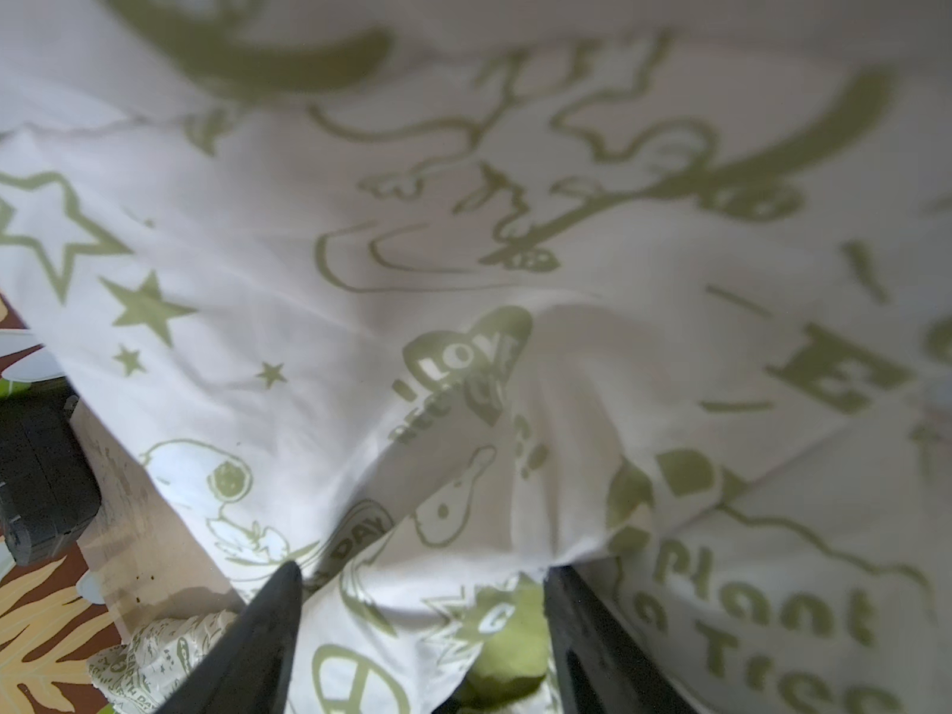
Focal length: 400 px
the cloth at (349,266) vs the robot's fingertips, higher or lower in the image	higher
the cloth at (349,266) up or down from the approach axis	up
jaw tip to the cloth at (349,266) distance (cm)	7
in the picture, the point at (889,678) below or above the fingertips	below
